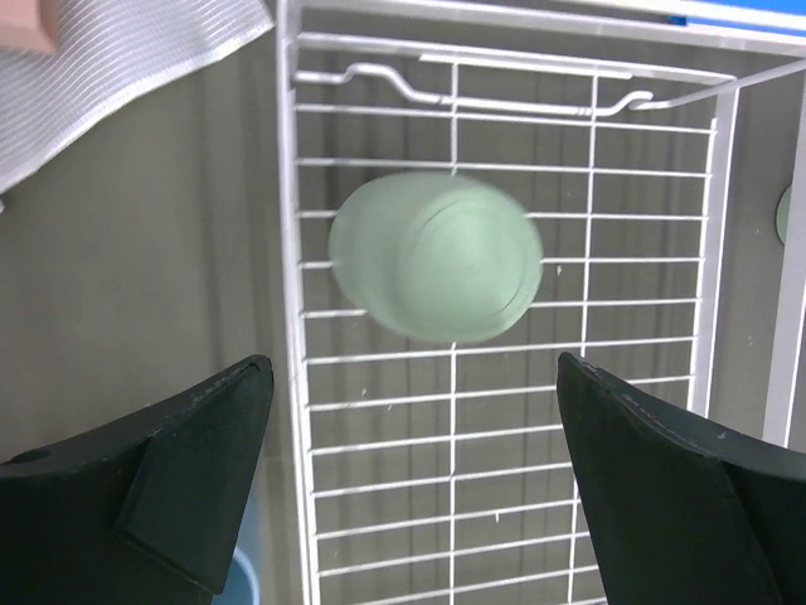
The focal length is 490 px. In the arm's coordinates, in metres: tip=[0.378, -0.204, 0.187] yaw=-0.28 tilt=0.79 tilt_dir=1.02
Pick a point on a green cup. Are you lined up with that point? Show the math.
Green cup: at (437, 252)
Going straight down, the gripper lands at: (348, 303)
Gap right in the picture ~ 0.012 m
Gap up in the picture ~ 0.035 m
Picture right, in the arm's axes = (cos(yaw), sin(yaw)) = (cos(-0.28), sin(-0.28)) = (0.961, -0.276)
Picture up, in the arm's axes = (-sin(yaw), cos(yaw)) = (0.276, 0.961)
Move = gap right * picture right + gap up * picture up = 0.012 * (0.961, -0.276) + 0.035 * (0.276, 0.961) = (0.021, 0.030) m
Goal = tip + move = (0.378, -0.204) + (0.021, 0.030) = (0.399, -0.174) m
Length of the move = sqrt(0.021**2 + 0.030**2) = 0.037 m
Lined up (within 0.02 m)? 0.037 >= 0.02, so no
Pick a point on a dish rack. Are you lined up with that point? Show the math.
Dish rack: at (437, 497)
Going straight down, the gripper lands at: (348, 303)
Gap right in the picture ~ 0.060 m
Gap up in the picture ~ -0.140 m
Picture right, in the arm's axes = (cos(yaw), sin(yaw)) = (cos(-0.28), sin(-0.28)) = (0.961, -0.276)
Picture up, in the arm's axes = (-sin(yaw), cos(yaw)) = (0.276, 0.961)
Move = gap right * picture right + gap up * picture up = 0.060 * (0.961, -0.276) + (-0.140) * (0.276, 0.961) = (0.019, -0.151) m
Goal = tip + move = (0.378, -0.204) + (0.019, -0.151) = (0.397, -0.355) m
Length of the move = sqrt(0.019**2 + (-0.151)**2) = 0.152 m
Lined up (within 0.02 m)? 0.152 >= 0.02, so no
